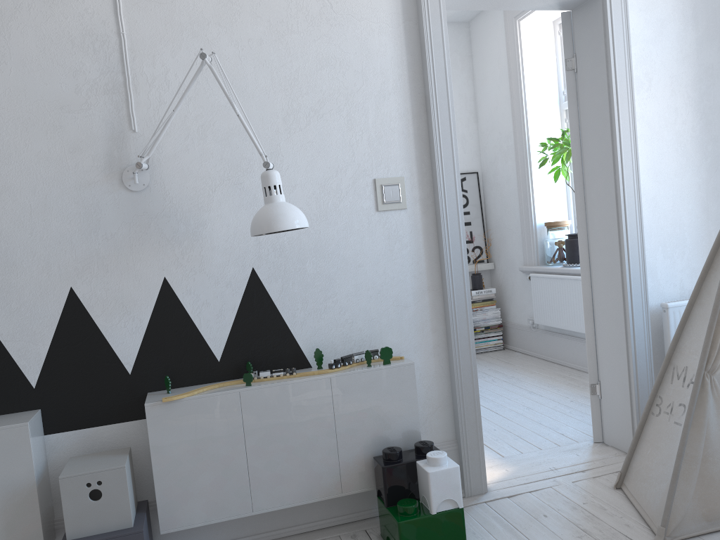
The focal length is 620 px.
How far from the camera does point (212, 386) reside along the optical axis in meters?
2.23

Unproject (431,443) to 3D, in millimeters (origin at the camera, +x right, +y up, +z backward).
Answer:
(262, -617, -2289)

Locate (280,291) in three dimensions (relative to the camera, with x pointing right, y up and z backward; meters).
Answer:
(-0.30, -0.06, -2.38)

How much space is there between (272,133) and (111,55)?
2.01ft

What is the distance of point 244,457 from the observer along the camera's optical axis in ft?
7.19

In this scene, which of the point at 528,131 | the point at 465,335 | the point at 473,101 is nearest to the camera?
the point at 465,335

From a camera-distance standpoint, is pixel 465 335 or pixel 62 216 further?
pixel 465 335

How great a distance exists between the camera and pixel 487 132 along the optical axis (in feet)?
18.0

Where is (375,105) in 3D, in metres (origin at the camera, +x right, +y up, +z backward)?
(0.06, 0.67, -2.46)

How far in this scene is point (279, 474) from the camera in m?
2.23

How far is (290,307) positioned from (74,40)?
3.95 ft

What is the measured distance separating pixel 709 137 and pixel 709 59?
36 cm

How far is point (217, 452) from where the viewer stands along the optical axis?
2165 mm

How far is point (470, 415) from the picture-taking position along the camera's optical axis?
2.56 metres

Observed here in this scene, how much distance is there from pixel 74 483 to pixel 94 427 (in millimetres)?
281

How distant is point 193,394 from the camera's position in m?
2.16

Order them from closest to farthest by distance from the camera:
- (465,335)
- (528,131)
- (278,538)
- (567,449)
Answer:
(278,538) < (465,335) < (567,449) < (528,131)

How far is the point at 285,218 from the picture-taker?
205 cm

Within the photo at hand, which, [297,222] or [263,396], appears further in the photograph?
[263,396]

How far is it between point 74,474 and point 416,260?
4.71 ft

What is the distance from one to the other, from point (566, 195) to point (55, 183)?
154 inches

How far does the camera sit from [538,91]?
4.88m

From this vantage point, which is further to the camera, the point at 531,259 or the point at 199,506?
the point at 531,259
